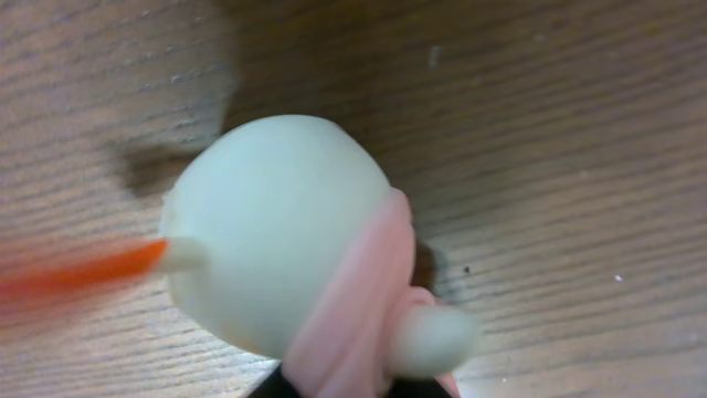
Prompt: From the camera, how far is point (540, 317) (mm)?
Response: 117 mm

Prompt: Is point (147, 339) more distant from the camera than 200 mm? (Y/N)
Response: N

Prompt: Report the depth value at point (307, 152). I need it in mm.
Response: 86 mm

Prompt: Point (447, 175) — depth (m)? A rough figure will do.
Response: 0.09 m

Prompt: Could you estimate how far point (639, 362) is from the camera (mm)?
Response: 127 mm

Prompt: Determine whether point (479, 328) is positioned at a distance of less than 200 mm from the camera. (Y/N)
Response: Y

